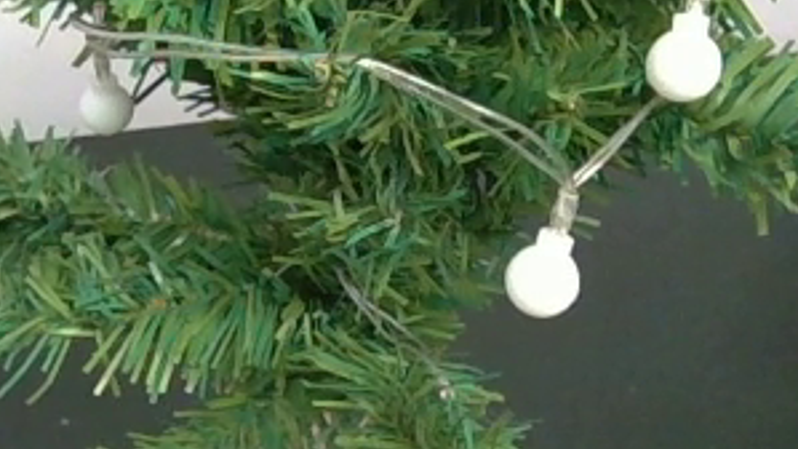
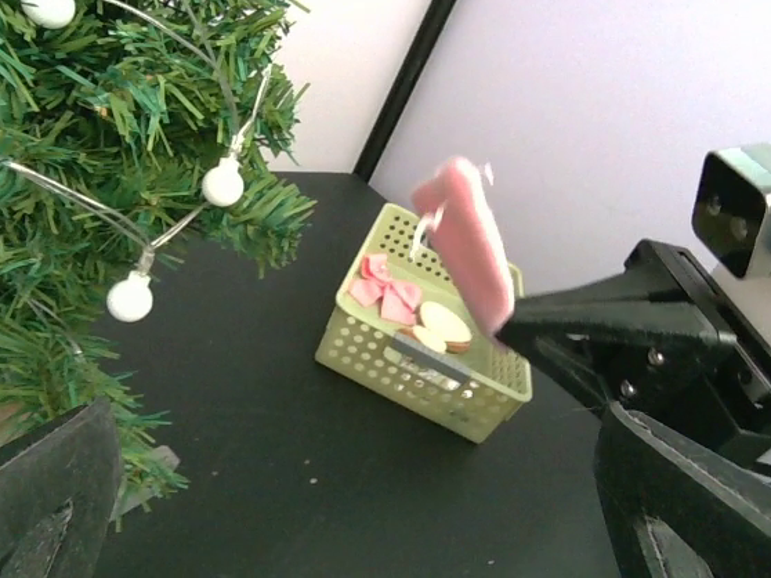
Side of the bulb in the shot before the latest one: right.
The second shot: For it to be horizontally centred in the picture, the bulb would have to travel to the right.
